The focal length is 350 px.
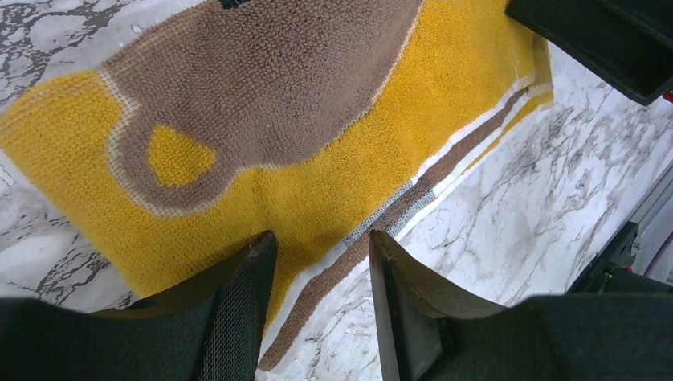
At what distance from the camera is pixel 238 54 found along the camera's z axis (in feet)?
0.382

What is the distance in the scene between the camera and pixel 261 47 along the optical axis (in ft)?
0.392

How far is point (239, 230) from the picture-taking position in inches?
5.25

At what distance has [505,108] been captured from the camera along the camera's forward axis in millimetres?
208

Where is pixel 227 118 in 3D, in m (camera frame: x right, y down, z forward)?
(-0.037, -0.024, 0.118)

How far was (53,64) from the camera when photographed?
0.103 metres

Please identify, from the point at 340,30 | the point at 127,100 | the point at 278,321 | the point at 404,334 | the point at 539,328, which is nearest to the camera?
the point at 539,328

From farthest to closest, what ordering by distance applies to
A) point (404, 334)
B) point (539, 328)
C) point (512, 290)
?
1. point (512, 290)
2. point (404, 334)
3. point (539, 328)

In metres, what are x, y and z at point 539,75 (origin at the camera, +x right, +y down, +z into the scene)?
(0.127, -0.072, 0.216)

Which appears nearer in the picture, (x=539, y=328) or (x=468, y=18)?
(x=539, y=328)

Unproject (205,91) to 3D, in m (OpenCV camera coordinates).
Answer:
(-0.042, -0.032, 0.113)

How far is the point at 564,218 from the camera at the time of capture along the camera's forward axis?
329 millimetres

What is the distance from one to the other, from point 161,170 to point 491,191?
217mm

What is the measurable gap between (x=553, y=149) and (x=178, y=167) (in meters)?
0.290

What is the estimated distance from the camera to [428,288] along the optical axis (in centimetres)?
8.4

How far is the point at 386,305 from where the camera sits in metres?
0.101

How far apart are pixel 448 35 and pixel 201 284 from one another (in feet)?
0.509

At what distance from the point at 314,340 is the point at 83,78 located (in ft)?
0.510

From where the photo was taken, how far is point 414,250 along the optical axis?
8.50 inches

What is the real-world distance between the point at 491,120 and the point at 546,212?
151mm

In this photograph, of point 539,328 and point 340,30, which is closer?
point 539,328

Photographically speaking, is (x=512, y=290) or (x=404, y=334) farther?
(x=512, y=290)
